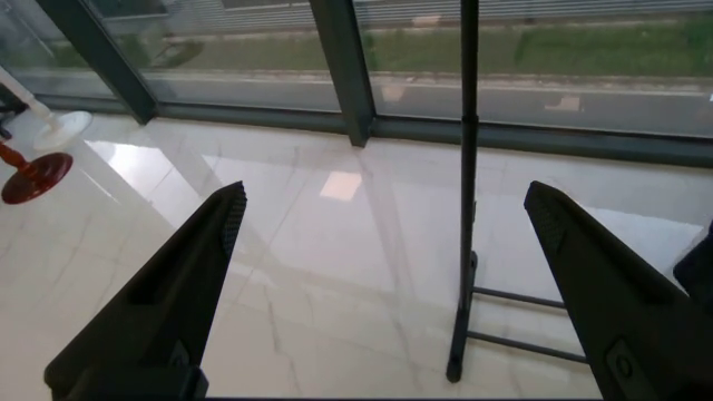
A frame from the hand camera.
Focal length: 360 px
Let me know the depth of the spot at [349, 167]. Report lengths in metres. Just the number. 1.571
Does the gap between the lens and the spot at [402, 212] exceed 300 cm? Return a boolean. false
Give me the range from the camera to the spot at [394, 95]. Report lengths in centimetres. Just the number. 154.7
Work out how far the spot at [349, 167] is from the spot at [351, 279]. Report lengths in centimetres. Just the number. 53.0
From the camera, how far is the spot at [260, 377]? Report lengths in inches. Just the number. 43.4
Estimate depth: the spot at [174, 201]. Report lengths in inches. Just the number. 66.1
